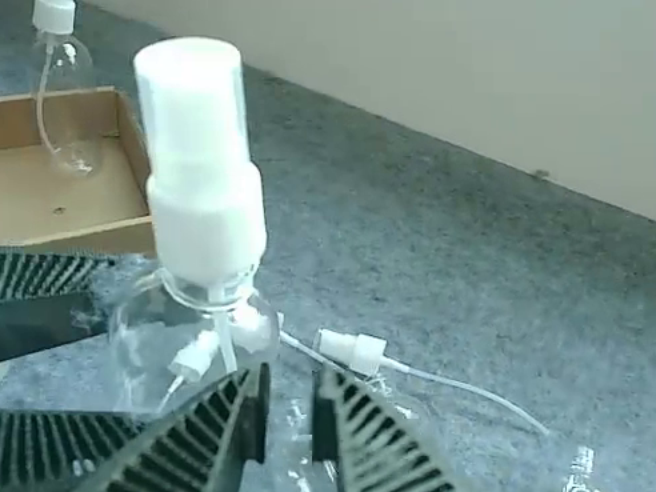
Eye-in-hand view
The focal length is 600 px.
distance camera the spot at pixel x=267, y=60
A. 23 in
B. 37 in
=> A
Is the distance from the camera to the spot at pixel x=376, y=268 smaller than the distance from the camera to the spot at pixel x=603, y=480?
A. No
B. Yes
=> A
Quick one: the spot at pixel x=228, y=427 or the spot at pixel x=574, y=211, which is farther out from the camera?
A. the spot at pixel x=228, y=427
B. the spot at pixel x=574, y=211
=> B
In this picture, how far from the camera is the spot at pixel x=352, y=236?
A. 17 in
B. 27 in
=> A
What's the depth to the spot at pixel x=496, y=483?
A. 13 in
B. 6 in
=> A
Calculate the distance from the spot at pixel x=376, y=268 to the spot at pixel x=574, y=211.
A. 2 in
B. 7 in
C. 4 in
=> B
